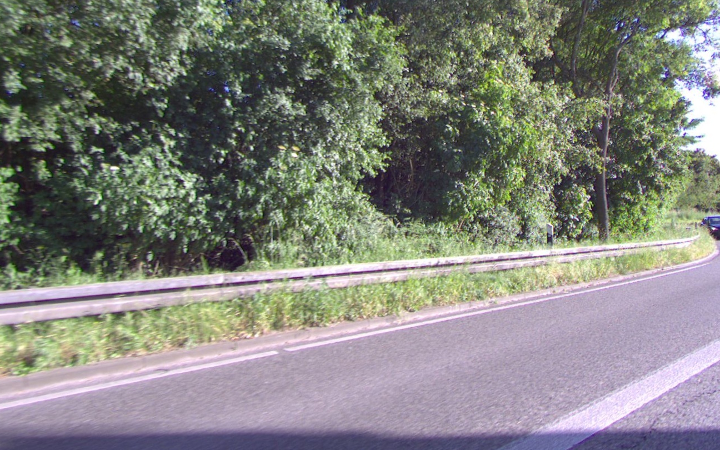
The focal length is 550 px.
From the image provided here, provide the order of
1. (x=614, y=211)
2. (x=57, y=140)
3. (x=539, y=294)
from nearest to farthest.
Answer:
(x=57, y=140), (x=539, y=294), (x=614, y=211)

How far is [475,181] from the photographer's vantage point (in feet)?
45.0

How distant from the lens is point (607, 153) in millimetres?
19766

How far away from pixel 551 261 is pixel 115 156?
340 inches

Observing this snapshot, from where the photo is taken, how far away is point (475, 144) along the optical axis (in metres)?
13.5

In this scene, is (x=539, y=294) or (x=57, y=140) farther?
(x=539, y=294)

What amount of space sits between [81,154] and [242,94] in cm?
336

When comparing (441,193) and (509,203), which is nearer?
(441,193)

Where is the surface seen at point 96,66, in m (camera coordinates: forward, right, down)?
(7.50, -3.70, -2.14)

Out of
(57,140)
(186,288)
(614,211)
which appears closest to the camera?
(186,288)

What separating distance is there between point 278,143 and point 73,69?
11.3 feet

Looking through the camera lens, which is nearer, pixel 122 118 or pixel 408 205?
pixel 122 118

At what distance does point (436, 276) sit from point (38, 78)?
21.9ft

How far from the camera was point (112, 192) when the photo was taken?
8455mm

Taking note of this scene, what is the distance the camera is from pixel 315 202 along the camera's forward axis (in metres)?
10.9

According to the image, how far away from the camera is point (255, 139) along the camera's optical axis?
9.73 metres

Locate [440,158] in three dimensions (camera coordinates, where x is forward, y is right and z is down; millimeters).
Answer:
(14614, 2095, -1687)

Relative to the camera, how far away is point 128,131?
8.78 m

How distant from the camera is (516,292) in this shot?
9.94m

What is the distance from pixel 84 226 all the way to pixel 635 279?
11.4 metres

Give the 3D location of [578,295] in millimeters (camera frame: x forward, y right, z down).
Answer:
(10123, 3887, 1203)

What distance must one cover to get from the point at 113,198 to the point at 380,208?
7178mm

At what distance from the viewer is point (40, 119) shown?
7725mm
